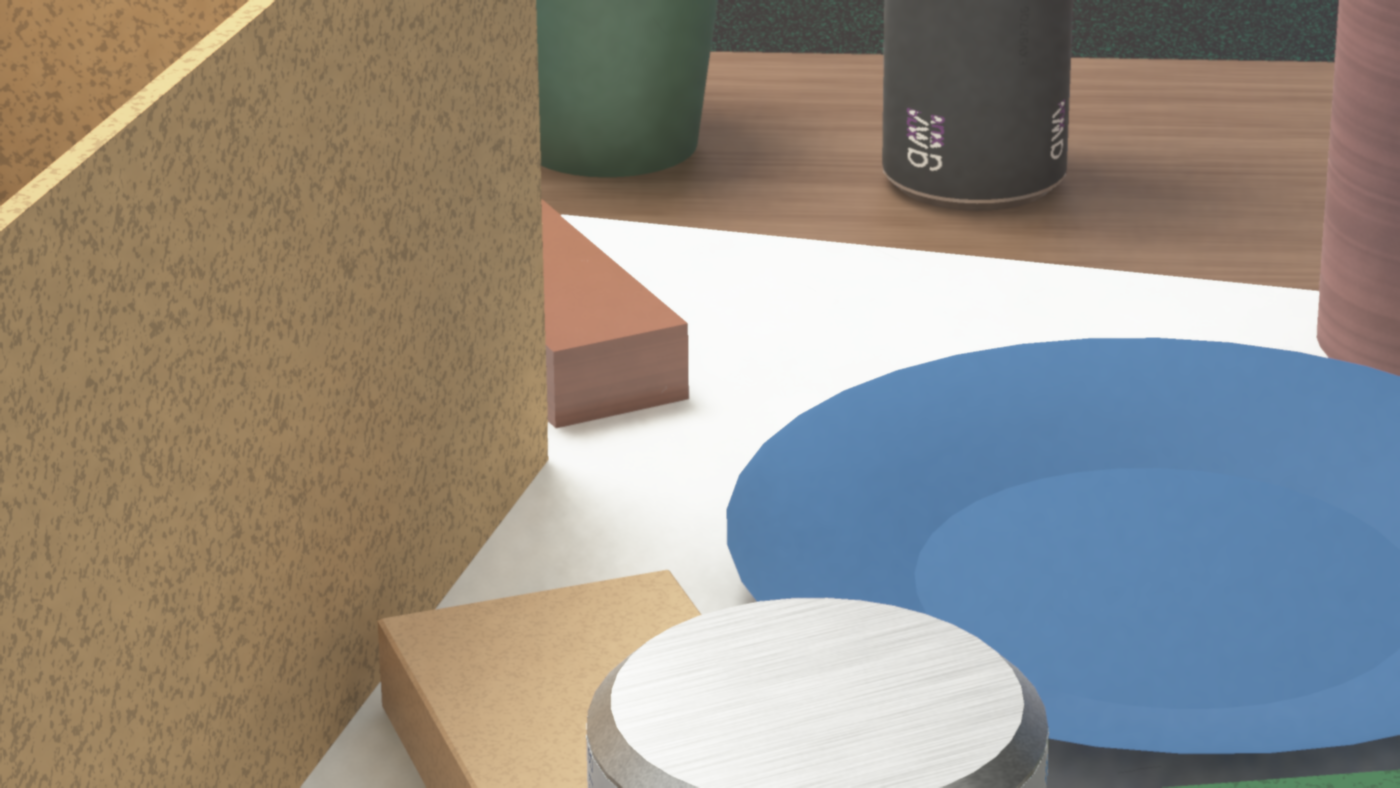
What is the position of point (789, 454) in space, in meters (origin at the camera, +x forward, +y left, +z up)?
(0.890, -0.021, -0.014)

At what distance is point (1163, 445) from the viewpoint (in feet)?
3.008

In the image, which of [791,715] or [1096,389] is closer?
[791,715]

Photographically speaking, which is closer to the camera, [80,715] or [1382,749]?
[80,715]

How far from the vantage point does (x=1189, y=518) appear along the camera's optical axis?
888mm

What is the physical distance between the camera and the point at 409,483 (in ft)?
2.733

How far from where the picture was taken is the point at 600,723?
60.2 cm

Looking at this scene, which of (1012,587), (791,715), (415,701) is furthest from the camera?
(1012,587)

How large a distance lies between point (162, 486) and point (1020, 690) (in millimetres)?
182

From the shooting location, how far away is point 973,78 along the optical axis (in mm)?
1050

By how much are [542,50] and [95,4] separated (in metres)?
0.200

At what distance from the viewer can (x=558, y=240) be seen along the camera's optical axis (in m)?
0.996

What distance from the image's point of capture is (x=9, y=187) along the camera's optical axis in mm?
935

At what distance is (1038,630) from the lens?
2.758ft

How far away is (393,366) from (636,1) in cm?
27.6

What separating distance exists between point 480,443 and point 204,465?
0.161 metres

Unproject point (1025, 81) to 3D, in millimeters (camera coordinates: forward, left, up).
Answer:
(1053, -91, 87)

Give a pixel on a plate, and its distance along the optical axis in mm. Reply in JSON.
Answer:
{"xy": [1114, 531], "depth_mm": 883}
